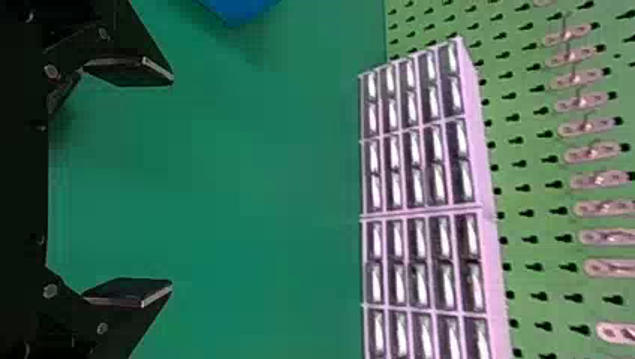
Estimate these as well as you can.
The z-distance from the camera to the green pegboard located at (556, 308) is 54.9 cm.
